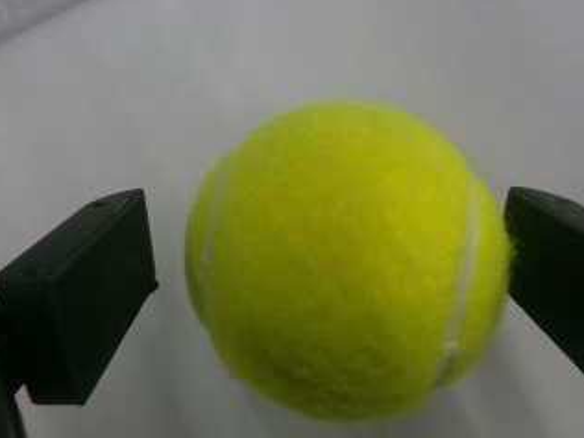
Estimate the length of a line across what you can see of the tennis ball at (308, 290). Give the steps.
Physical size ≈ 6.0 cm
Edge pixels: (219, 357), (468, 170)
Size in the image = √((468 − 219)² + (357 − 170)²) = 311 px
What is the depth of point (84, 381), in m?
0.068
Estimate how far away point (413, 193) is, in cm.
7.1
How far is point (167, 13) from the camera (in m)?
0.140
